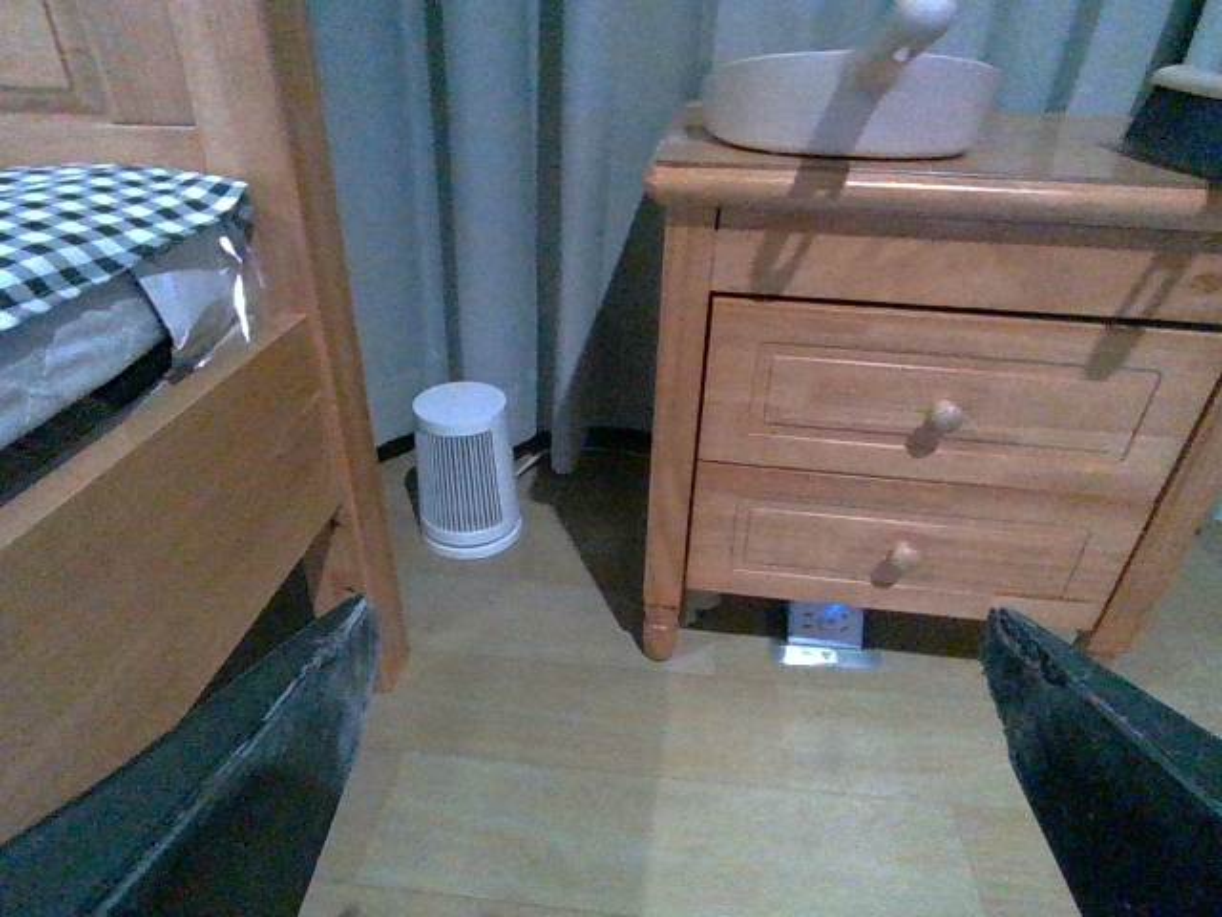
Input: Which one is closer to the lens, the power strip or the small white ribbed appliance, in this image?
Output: power strip
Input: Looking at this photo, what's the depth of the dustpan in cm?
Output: 52.2
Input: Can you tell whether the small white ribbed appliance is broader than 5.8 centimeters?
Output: yes
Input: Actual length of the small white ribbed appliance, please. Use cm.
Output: 22.1
